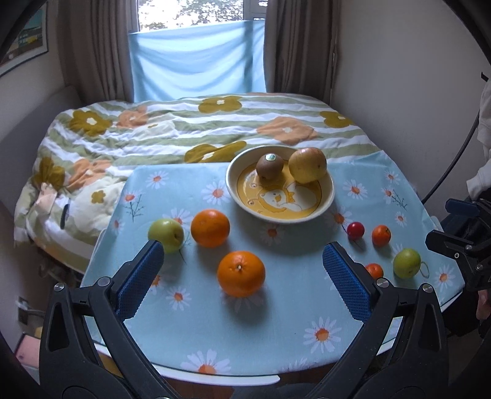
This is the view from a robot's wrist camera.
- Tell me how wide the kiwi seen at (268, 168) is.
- About 1.9 inches across.
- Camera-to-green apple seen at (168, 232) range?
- 9.4 inches, roughly.
